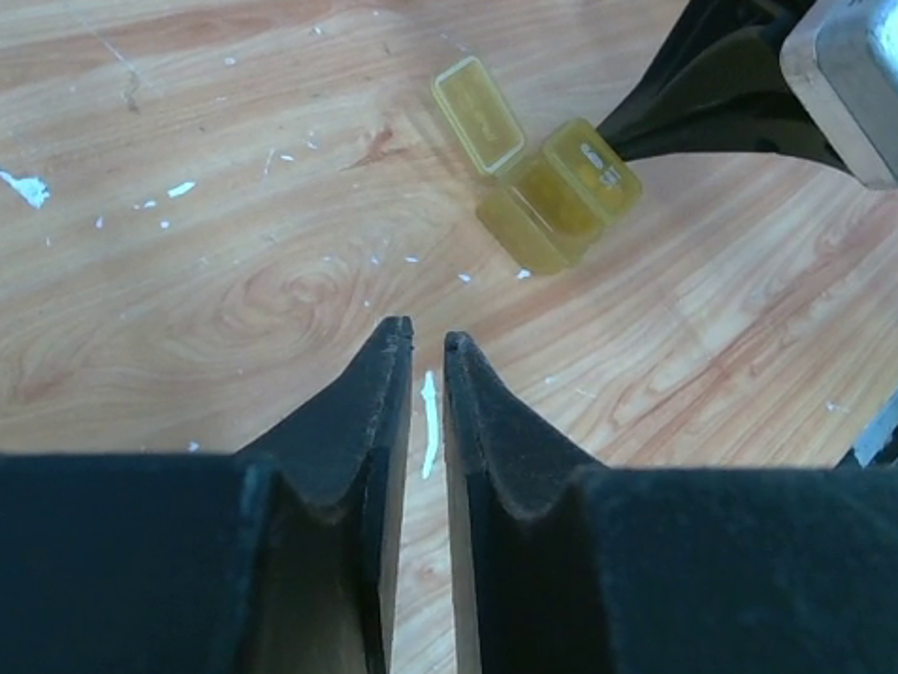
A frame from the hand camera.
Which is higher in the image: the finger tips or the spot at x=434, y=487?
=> the finger tips
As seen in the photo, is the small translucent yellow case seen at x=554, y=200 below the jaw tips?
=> no
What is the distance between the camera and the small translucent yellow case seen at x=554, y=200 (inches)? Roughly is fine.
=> 11 inches
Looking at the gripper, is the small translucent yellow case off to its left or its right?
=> right
